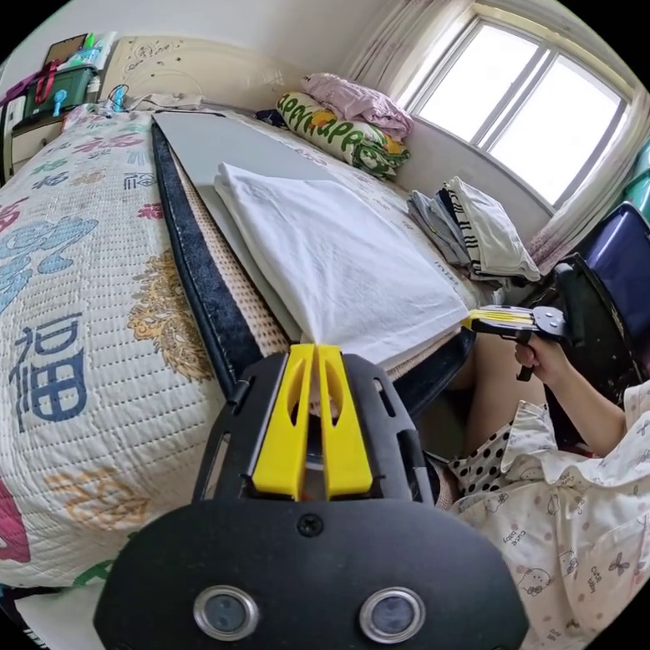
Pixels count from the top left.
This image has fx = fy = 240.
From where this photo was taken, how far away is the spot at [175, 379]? ~18.4cm
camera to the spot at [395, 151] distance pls ~179.8cm
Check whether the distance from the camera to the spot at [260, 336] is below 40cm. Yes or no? Yes
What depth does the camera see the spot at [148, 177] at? ~37.4cm
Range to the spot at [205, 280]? ~26.1cm
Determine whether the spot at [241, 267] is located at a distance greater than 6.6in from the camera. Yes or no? Yes
